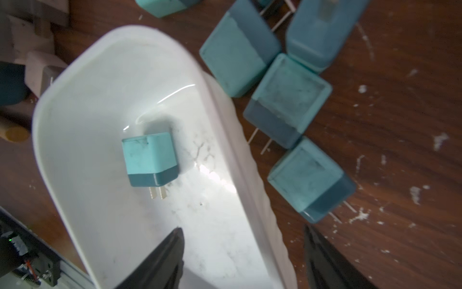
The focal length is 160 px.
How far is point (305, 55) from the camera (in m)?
0.087
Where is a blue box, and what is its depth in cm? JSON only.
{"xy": [291, 94], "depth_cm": 10.2}
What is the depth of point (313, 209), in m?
0.112
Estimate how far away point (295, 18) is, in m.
0.079
